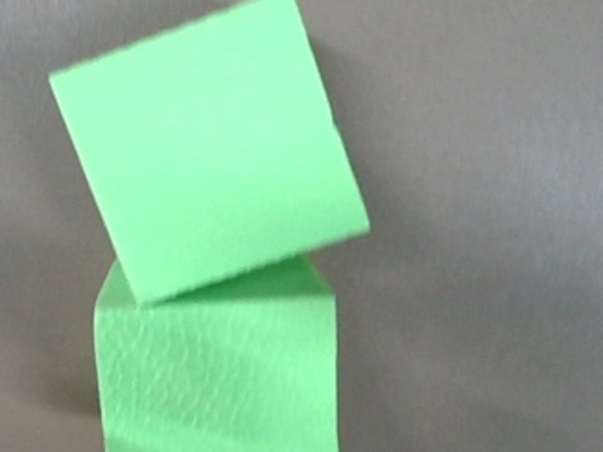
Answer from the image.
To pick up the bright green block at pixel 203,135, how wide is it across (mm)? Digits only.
59
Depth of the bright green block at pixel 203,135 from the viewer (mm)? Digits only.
168
